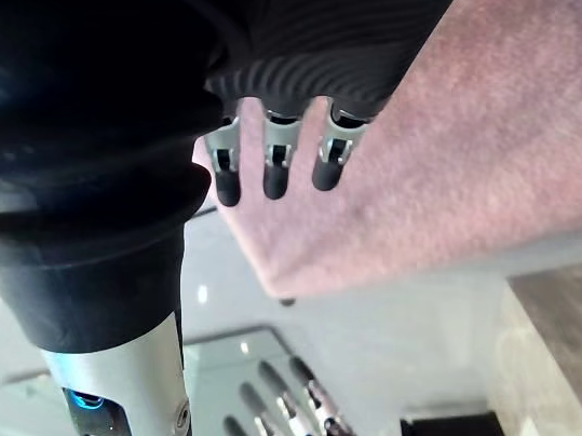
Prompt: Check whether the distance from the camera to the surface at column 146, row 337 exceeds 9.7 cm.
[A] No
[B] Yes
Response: [A] No

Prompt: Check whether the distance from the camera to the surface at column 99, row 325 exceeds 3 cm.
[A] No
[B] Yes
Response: [B] Yes

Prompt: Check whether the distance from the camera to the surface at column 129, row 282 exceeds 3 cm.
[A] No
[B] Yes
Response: [B] Yes

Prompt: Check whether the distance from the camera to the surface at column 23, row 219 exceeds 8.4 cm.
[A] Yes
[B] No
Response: [B] No

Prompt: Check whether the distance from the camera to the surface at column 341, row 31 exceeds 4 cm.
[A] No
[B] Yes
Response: [B] Yes

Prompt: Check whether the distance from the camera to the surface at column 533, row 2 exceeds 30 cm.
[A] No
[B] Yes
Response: [A] No

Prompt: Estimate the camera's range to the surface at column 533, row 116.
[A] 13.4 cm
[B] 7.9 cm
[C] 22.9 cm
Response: [C] 22.9 cm

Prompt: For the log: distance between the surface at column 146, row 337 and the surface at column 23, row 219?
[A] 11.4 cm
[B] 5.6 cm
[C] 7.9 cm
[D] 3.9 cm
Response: [D] 3.9 cm

